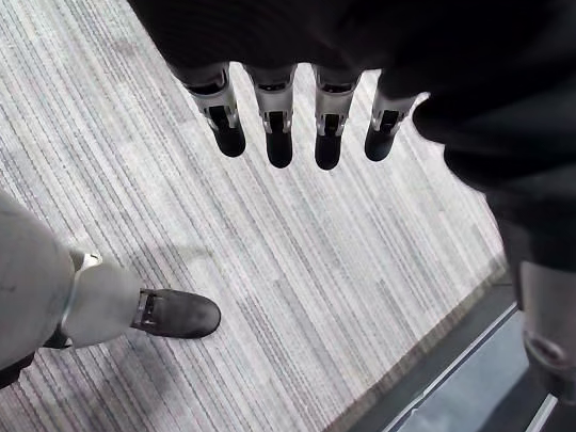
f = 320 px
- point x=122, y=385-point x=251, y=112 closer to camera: Point x=122, y=385
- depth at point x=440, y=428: 17.9 inches
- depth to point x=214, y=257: 21.4 inches
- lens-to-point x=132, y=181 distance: 21.3 inches
